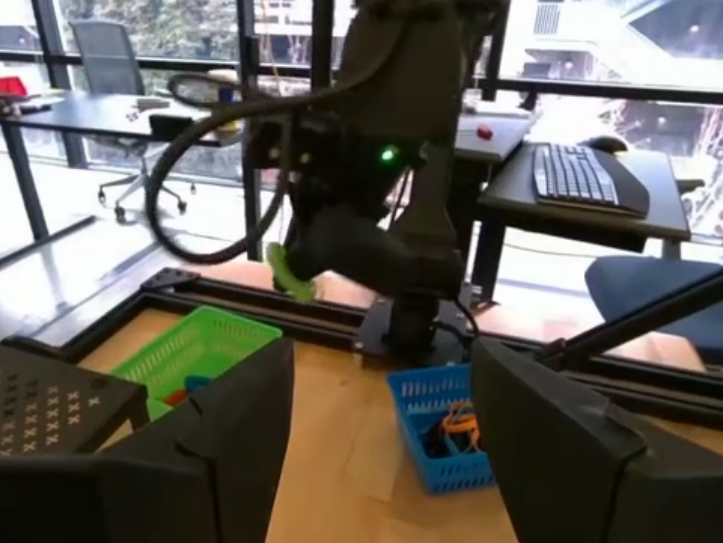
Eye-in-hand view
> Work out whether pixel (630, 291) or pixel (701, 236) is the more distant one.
Pixel (701, 236) sits farther back.
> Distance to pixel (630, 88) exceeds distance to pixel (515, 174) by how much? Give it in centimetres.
Pixel (630, 88) is 176 centimetres farther back.
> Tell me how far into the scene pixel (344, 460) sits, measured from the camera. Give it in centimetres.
Roughly 45 centimetres from the viewpoint.
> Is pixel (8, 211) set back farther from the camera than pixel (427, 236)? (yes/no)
yes
